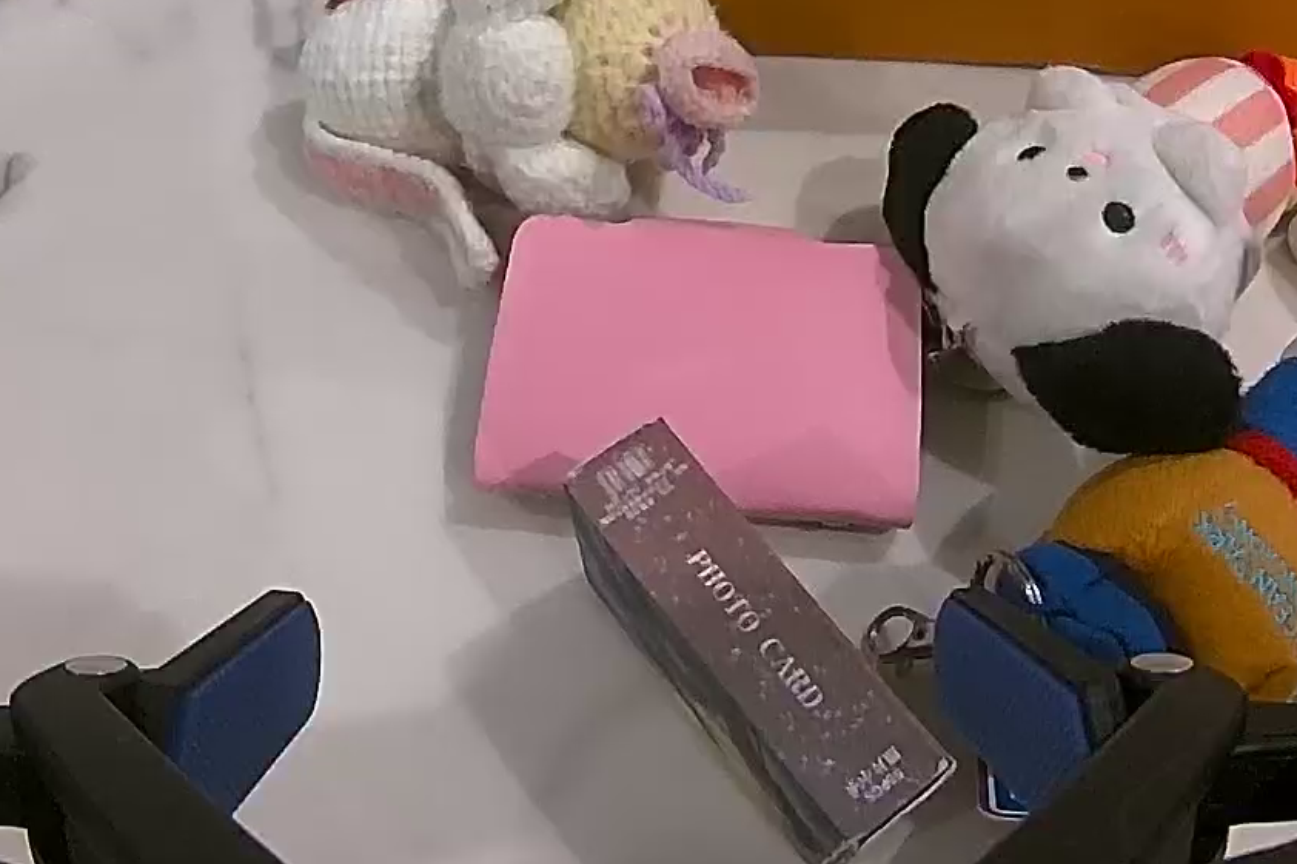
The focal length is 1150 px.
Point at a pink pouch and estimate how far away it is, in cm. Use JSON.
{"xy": [712, 364], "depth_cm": 26.2}
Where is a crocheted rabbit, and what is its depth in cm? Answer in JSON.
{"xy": [512, 59], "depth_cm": 26.1}
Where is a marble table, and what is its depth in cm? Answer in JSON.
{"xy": [94, 259], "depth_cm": 31.2}
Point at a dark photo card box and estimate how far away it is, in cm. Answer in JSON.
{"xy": [758, 642], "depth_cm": 19.1}
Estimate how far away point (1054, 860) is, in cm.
6.8
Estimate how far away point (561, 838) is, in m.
0.22
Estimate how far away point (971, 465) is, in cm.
27.0
